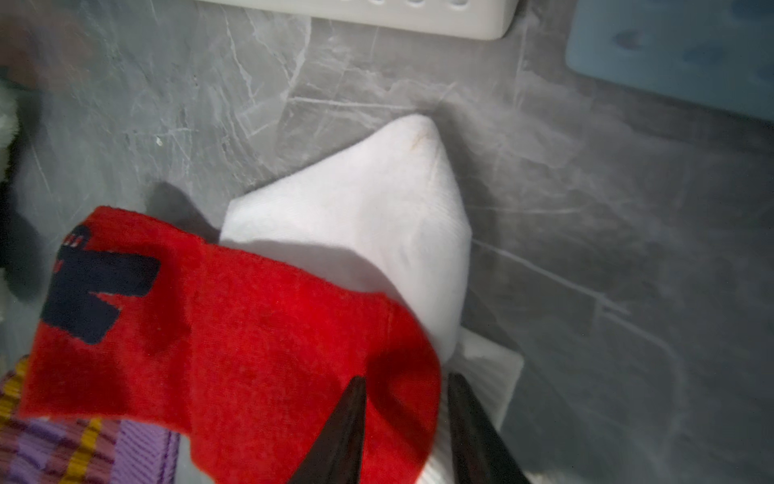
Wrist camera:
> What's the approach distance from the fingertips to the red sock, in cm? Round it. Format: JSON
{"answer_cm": 2}
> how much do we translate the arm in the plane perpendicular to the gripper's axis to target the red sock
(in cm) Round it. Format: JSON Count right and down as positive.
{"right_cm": -9, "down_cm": 0}
